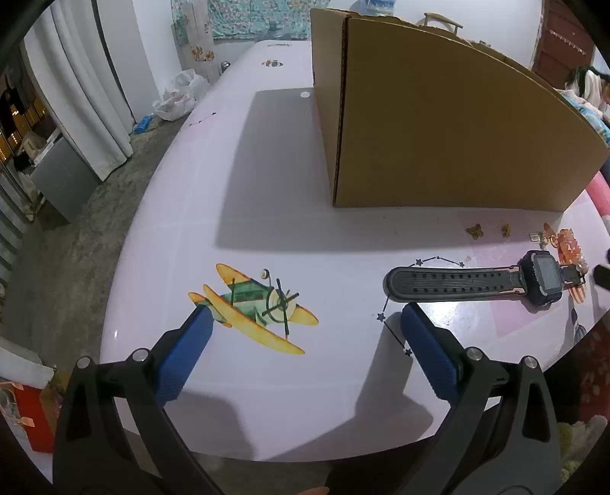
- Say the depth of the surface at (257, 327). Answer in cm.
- 11 centimetres
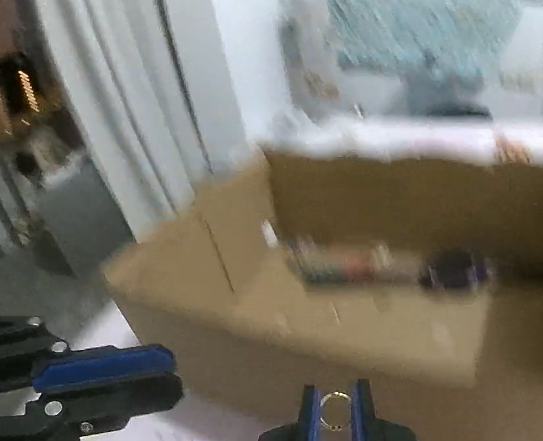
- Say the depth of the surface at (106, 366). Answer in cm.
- 14 centimetres
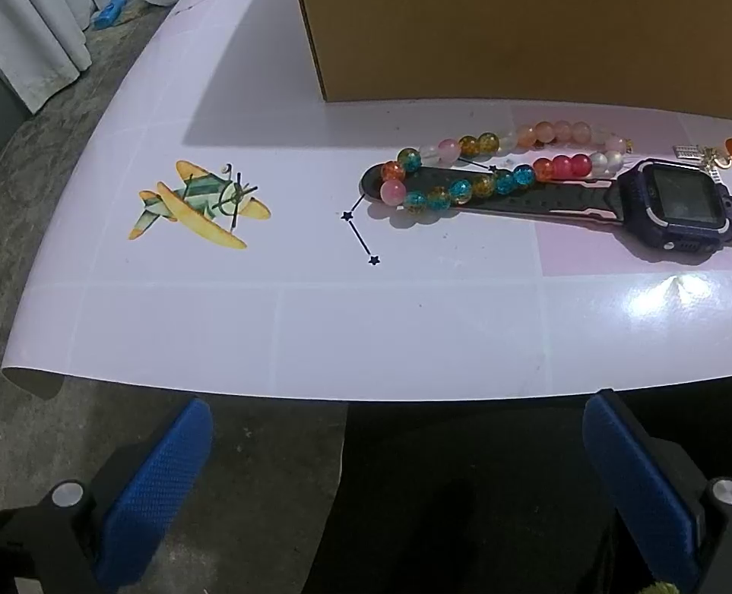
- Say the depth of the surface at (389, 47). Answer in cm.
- 19 centimetres
